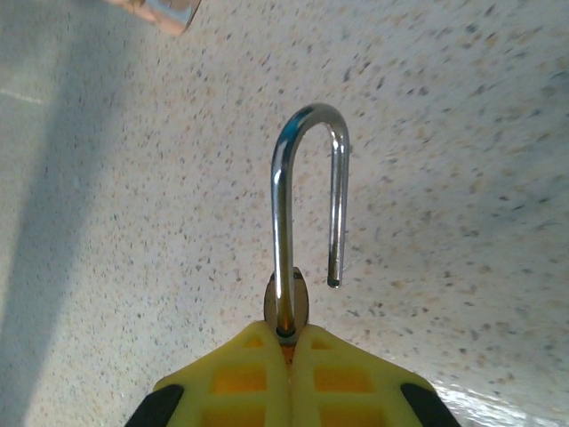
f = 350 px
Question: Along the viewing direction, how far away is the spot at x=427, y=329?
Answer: 12.7 cm

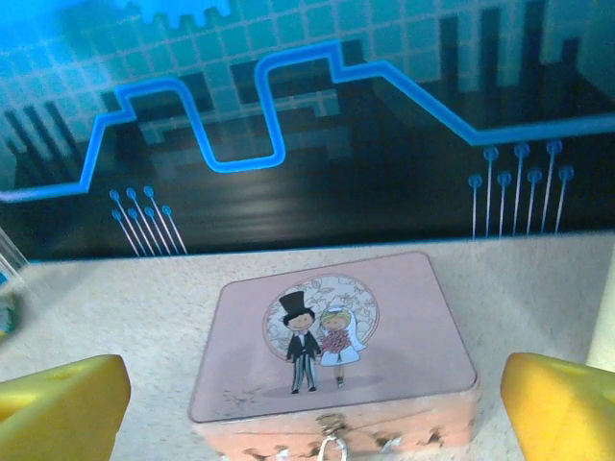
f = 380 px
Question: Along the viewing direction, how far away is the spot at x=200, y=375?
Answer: 35.0 cm

